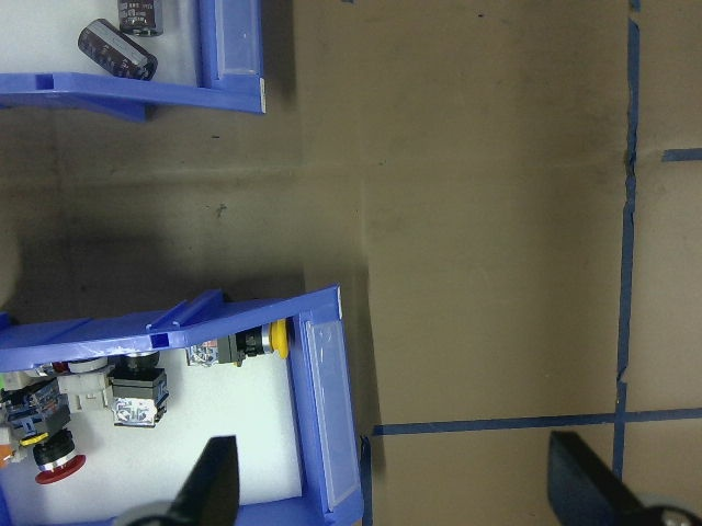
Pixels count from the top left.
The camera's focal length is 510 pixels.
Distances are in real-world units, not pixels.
Q1. Please give distance of the point at <231, 139> from the point at <53, 423>. Tell me briefly.
A1. Looks like 10.6 inches.

Q2. What is the depth value of the point at <354, 70>? Tell me briefly.
A2. Looks like 16.5 inches.

Q3. How far away does the point at <572, 115> sit from the point where this was shot? Tell me briefly.
A3. Maybe 16.9 inches.

Q4. Could you work out the distance between the point at <528, 59> and the point at <178, 169>? Tell me briefly.
A4. About 12.1 inches apart.

Q5. Using depth, how far is the point at <572, 115> from the point at <354, 70>? Answer in a sentence.
A5. The distance is about 7.4 inches.

Q6. What distance is the point at <26, 19> from the camera at? Answer in a sentence.
A6. That's 15.2 inches.

